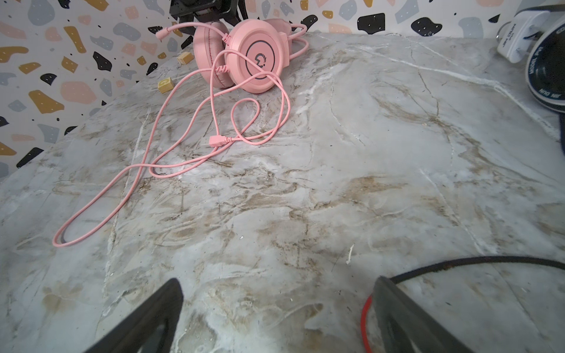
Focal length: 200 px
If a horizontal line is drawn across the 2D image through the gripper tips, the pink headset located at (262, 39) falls above it.
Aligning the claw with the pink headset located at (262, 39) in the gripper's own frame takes 2.0 cm to the left and 12.4 cm up.
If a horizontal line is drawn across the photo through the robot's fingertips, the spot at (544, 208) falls above it.
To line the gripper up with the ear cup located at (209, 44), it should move 10.8 cm to the left and 11.9 cm up.
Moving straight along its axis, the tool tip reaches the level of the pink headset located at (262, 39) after 30.1 cm.
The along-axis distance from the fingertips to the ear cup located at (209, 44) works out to 31.7 cm.
